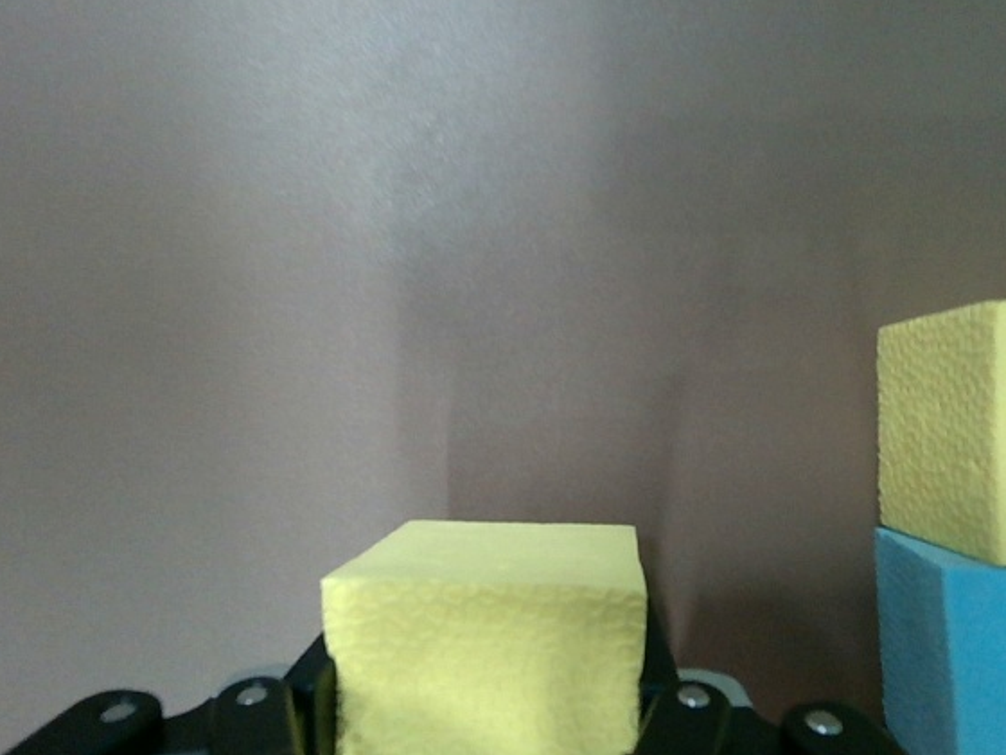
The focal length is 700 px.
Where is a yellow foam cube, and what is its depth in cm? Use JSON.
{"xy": [487, 640], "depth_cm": 12.1}
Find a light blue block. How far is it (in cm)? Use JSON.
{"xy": [994, 651], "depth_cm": 15.2}
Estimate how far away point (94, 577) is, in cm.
21.7
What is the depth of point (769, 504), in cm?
21.1
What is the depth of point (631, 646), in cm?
12.0
